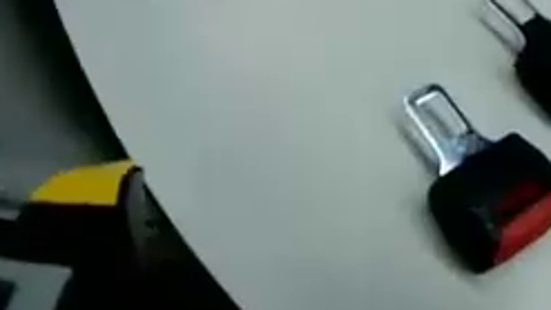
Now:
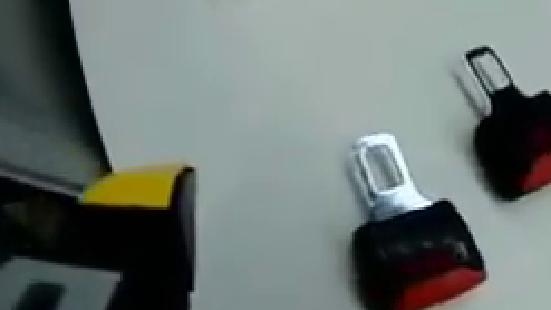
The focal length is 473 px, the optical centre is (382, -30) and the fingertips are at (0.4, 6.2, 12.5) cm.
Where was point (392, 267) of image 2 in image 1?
[483, 210]
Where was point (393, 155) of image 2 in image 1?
[446, 103]
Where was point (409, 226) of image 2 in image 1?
[487, 165]
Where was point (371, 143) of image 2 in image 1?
[421, 97]
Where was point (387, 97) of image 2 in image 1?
[415, 51]
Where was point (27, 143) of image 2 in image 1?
[45, 165]
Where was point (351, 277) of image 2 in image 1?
[434, 235]
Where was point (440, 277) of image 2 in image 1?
[531, 212]
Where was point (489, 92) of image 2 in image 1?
[519, 25]
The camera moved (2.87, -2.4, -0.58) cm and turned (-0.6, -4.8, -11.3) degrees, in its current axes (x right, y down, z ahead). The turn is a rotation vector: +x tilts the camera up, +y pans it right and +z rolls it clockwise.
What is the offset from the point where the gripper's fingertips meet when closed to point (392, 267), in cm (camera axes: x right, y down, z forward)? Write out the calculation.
Match in image 1: (483, 210)
Lens distortion: large, but it mostly cancels out here
Corrected for the turn = (483, 210) rotated by (0.6, 4.8, 11.3) degrees = (475, 227)
Parallax in x = 475 - 392 = 83 px
Pixels from centre = 475 - 382 = 93 px
Depth = (focal length · move right - pixels from centre · move ahead) / parallax = (473 · 2.87 - 93 · (-0.58)) / 83 = (1357.51 - (-53.94)) / 83 = 1411.45 / 83 = 17.0 cm
Right of the camera ≈ 0.4 cm
Down from the camera ≈ 12.4 cm
From the fingertips = (right, down, depth) - fingertips = (0.4, 12.4, 17.0) - (0.4, 6.2, 12.5) = (0.0, 6.2, 4.5) cm
If I closed now, would that point be between the fingertips? no
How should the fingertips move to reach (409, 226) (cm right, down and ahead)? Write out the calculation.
Match in image 1: (487, 165)
Lens distortion: large, but it mostly cancels out here
Corrected for the turn = (487, 165) rotated by (0.6, 4.8, 11.3) degrees = (488, 184)
Parallax in x = 488 - 409 = 79 px
Pixels from centre = 488 - 382 = 106 px
Depth = (focal length · move right - pixels from centre · move ahead) / parallax = (473 · 2.87 - 106 · (-0.58)) / 79 = (1357.51 - (-61.48)) / 79 = 1418.99 / 79 = 18.0 cm
Right of the camera ≈ 1.1 cm
Down from the camera ≈ 10.9 cm
From the fingertips = (right, down, depth) - fingertips = (1.1, 10.9, 18.0) - (0.4, 6.2, 12.5) = (0.7, 4.7, 5.5) cm
If I closed now, would that point be between the fingertips? no
